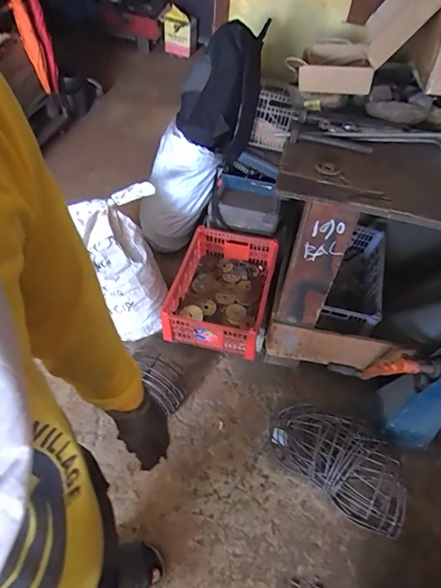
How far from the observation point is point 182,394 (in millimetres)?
1310

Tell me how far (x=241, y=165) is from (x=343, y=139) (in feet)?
1.694

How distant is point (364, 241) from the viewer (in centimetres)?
158.8

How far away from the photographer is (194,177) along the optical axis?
1.484m

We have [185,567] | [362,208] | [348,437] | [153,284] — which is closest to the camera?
[362,208]

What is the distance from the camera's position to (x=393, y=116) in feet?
3.686

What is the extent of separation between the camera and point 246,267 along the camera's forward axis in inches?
60.26

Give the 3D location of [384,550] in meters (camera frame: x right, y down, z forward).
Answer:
(0.464, 0.724, 1.130)

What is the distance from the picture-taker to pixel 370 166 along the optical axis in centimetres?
98.1

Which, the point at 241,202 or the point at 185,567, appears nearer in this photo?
the point at 185,567

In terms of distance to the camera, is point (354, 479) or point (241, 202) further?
point (241, 202)

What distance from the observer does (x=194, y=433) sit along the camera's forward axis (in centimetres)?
131.0

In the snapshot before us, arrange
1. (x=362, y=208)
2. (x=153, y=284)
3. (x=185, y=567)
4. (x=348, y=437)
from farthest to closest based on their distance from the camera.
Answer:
(x=153, y=284) > (x=348, y=437) > (x=185, y=567) > (x=362, y=208)

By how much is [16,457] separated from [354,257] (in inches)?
63.13

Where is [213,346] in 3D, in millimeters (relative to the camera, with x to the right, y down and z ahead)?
(-23, 172, 1318)

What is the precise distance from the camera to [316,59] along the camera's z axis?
1.261 metres

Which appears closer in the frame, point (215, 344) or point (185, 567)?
point (185, 567)

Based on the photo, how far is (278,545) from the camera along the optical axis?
3.711ft

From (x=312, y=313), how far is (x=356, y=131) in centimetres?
52.8

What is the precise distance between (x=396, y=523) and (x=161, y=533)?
666 millimetres

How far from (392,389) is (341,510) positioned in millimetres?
397

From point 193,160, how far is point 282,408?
0.920 metres

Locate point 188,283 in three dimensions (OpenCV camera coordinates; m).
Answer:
(-0.115, -0.038, 1.416)
